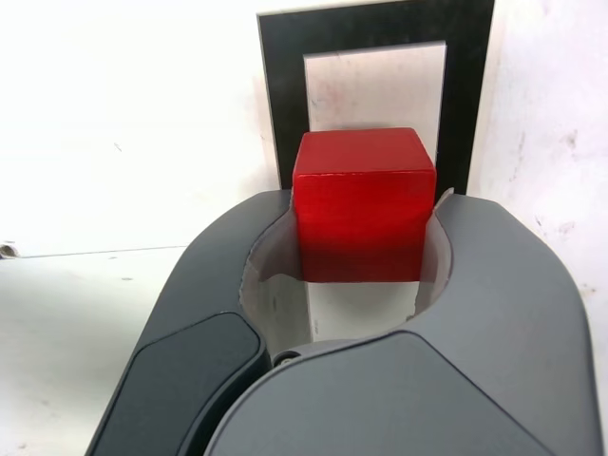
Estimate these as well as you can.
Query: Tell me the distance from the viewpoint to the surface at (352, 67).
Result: The camera is 16.4 cm from the surface at (352, 67).
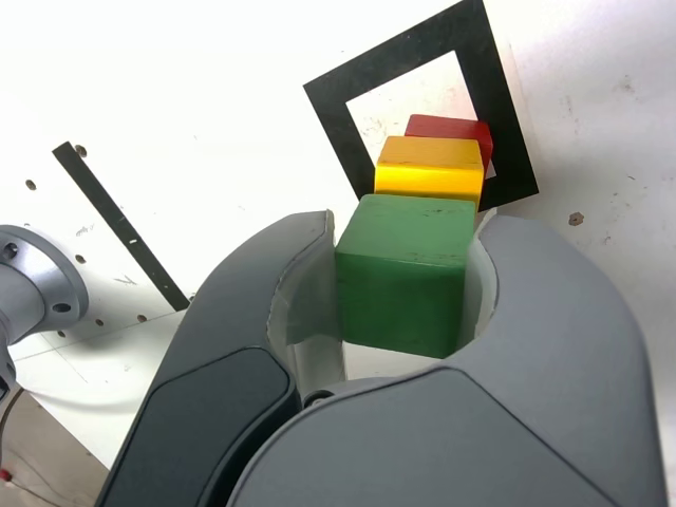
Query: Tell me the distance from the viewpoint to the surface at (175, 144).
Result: The camera is 26.5 cm from the surface at (175, 144).
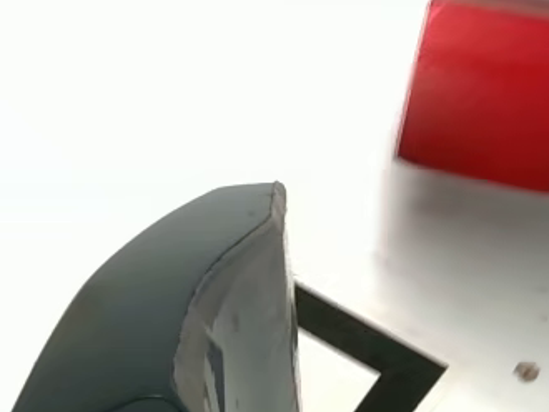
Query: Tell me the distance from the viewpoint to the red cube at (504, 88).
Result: The camera is 15.2 cm from the red cube at (504, 88).
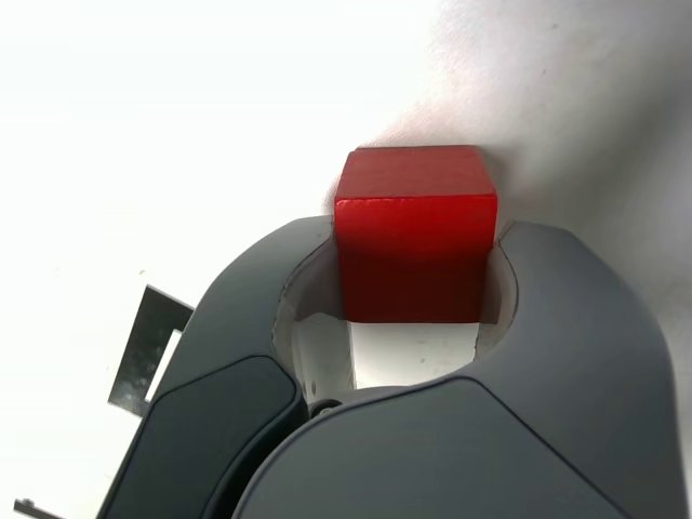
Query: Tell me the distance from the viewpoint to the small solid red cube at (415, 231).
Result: The camera is 10.4 cm from the small solid red cube at (415, 231).
